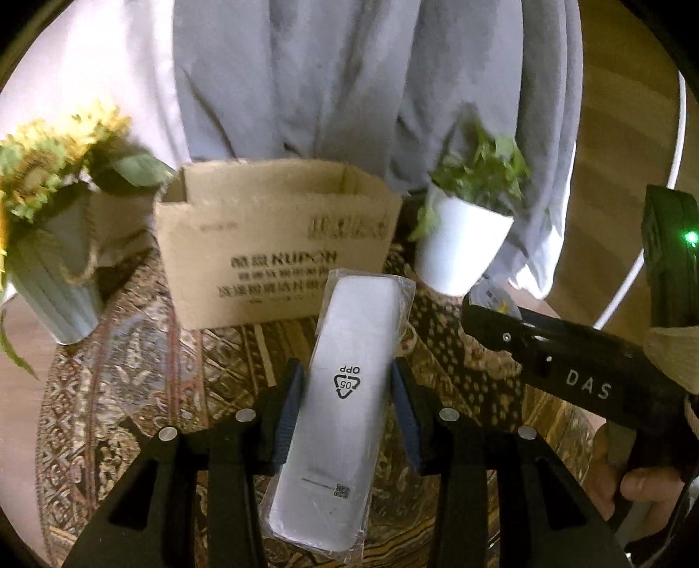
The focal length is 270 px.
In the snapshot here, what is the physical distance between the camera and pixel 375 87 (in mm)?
258

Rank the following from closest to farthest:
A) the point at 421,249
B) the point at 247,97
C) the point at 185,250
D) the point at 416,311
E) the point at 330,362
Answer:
1. the point at 330,362
2. the point at 185,250
3. the point at 247,97
4. the point at 416,311
5. the point at 421,249

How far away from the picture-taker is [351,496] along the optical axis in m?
0.074

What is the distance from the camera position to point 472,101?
0.957ft

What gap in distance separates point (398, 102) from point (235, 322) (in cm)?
35.1

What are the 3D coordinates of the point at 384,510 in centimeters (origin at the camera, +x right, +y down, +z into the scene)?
(3.0, 16.9, 16.1)

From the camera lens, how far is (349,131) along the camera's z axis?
0.308 m

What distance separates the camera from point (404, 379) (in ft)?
0.308

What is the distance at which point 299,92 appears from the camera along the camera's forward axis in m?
0.270

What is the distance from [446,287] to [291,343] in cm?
25.3

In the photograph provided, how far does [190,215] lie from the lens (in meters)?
0.181

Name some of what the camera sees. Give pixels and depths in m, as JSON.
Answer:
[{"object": "open cardboard box", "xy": [279, 249], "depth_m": 0.235}]

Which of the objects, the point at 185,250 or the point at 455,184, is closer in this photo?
the point at 185,250

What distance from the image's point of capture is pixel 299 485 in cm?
7.7

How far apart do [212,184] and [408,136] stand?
327 mm

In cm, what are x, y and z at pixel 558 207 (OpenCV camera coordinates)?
(38.6, -16.2, 35.5)

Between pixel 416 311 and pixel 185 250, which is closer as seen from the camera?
pixel 185 250

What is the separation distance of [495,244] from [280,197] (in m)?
0.301
